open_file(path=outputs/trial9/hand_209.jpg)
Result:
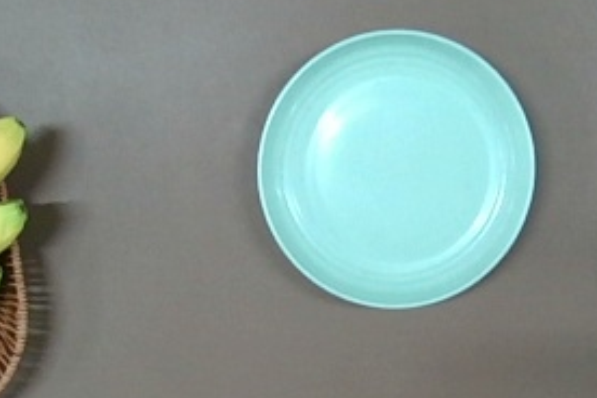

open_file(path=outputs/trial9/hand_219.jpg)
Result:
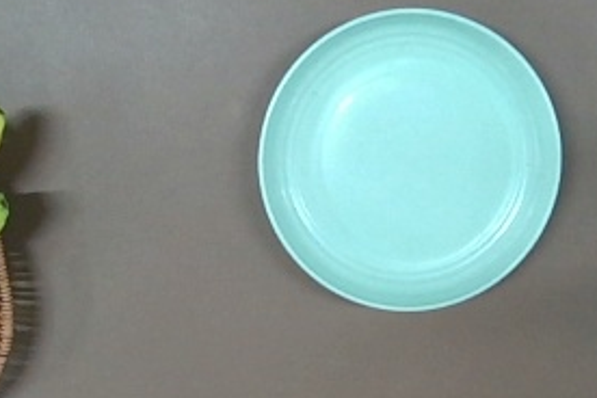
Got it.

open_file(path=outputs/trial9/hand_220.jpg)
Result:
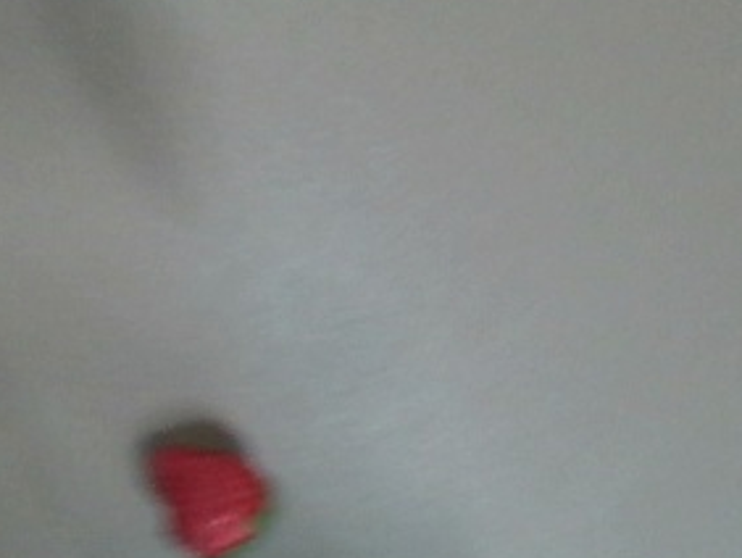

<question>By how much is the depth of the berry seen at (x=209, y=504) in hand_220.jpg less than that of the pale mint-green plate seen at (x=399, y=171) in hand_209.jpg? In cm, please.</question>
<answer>34.4 centimeters</answer>
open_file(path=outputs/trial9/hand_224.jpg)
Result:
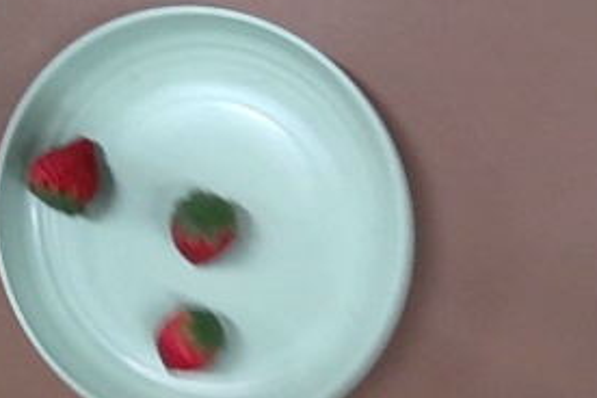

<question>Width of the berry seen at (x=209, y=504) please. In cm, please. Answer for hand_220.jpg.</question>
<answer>approximately 2.8 centimeters</answer>
